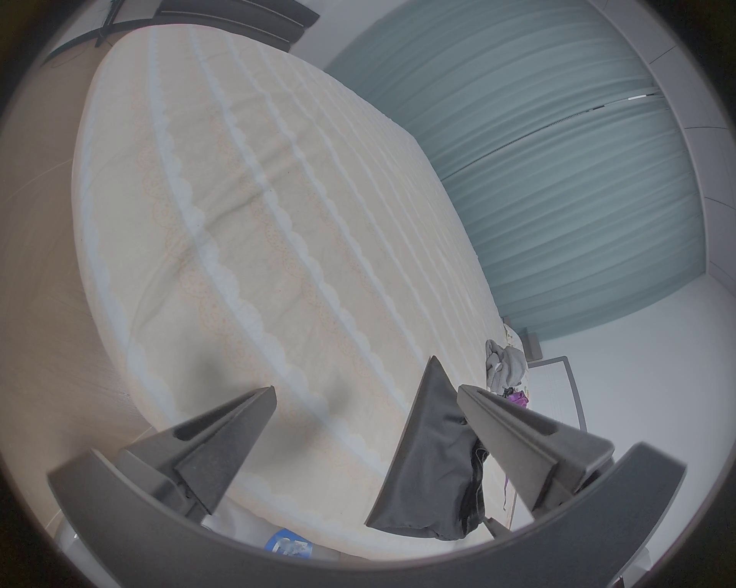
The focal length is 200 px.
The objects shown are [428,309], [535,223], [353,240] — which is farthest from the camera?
[535,223]

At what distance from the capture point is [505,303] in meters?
1.537

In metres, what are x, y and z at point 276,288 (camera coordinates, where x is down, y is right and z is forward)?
(-0.004, -0.070, 0.146)

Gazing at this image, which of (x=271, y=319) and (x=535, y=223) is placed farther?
(x=535, y=223)

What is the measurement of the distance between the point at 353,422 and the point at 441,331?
0.828 feet

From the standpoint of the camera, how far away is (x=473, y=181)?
1249 millimetres

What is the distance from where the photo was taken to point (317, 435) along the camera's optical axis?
0.428 feet

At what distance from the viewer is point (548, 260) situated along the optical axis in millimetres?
1200

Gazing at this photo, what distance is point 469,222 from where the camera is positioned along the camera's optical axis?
4.584 ft

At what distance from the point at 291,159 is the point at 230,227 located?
0.129 meters

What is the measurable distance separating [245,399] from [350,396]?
0.110 meters

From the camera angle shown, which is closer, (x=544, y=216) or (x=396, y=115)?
(x=544, y=216)

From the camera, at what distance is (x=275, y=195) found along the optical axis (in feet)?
0.552

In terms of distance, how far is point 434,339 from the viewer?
0.325 metres

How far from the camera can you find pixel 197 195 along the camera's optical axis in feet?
0.366

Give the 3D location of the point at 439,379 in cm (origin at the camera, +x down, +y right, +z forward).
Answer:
(12.9, 10.9, 27.7)

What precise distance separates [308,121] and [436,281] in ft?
1.240

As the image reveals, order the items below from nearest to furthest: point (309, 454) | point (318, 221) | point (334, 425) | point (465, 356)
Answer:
point (309, 454) → point (334, 425) → point (318, 221) → point (465, 356)

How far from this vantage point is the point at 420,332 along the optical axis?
0.293 meters

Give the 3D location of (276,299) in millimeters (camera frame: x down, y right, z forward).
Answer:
(4, -69, 144)

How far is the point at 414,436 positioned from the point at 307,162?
35.7cm

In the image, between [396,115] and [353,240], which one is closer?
[353,240]

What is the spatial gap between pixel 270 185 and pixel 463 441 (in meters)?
0.468
